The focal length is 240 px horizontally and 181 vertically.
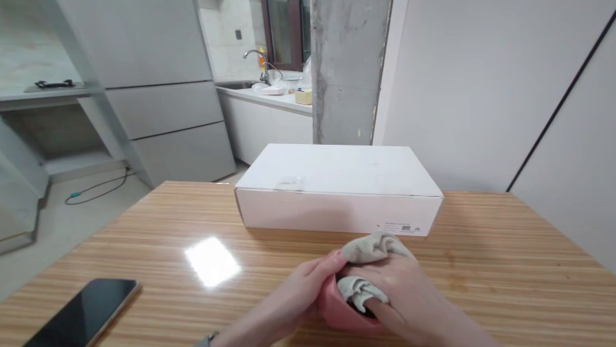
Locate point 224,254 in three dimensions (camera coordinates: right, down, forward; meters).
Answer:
(-0.141, 0.180, 0.447)

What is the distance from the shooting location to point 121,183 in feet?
6.61

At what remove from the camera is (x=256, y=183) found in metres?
0.43

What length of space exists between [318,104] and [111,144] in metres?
1.98

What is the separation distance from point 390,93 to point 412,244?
520 millimetres

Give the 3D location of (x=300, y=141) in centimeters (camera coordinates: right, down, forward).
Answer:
(-4.3, -24.8, 135.1)

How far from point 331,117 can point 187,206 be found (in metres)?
0.54

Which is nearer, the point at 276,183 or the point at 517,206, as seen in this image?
the point at 276,183

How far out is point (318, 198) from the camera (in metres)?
0.42

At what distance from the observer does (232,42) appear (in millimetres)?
2110

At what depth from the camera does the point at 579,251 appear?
1.402 feet

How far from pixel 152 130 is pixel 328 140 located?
1122mm

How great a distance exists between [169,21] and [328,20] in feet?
3.10

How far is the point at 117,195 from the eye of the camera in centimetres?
190.8

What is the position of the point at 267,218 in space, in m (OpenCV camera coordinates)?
(-0.072, 0.107, 0.465)

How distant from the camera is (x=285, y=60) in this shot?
6.626 feet

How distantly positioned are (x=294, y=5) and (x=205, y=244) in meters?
1.94

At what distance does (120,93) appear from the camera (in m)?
1.17

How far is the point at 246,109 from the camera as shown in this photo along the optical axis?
146.5 centimetres
